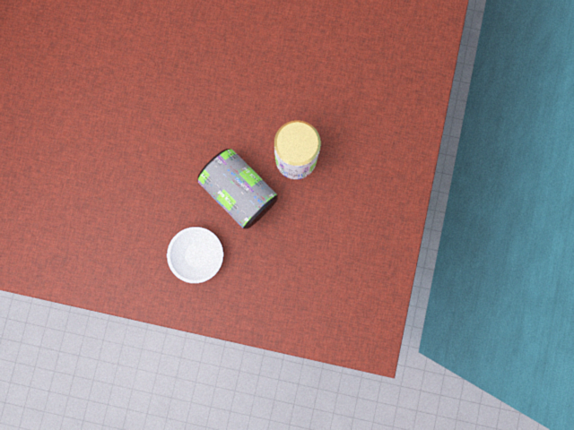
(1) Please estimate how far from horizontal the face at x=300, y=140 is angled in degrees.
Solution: 0
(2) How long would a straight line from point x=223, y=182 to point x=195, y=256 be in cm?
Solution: 14
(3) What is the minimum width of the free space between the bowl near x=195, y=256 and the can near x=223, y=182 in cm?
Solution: 4
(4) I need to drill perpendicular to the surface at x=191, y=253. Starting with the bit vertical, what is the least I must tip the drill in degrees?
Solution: 0
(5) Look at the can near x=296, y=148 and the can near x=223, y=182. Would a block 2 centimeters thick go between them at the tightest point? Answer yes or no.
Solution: yes
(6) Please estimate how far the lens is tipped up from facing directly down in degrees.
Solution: 6
